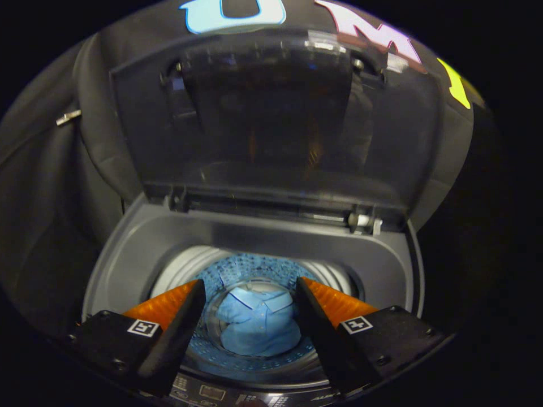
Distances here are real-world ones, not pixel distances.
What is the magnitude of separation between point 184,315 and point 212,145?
0.171 m

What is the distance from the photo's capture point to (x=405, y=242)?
189 mm

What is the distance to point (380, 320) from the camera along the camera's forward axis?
64mm

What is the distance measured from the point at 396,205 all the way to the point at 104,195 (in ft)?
3.106

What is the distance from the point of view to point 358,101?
0.124 metres

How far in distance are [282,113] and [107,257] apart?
0.255 metres

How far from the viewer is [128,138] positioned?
16.9cm

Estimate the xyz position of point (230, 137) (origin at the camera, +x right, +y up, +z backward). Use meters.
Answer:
(-0.038, 0.074, -0.165)

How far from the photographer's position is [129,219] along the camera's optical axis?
187 mm

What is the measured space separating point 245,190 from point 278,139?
0.076 meters

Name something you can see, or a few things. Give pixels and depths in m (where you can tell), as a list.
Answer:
- blue shirt [257,324]
- washing machine [133,249]: 0.173 m

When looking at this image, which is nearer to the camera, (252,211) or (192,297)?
(192,297)

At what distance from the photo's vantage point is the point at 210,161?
187 mm

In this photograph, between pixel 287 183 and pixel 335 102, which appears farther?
pixel 287 183

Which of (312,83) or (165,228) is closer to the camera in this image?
(312,83)

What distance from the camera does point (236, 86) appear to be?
126mm

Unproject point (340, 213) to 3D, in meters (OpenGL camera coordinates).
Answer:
(0.084, -0.013, -0.213)

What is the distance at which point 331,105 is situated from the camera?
131 millimetres
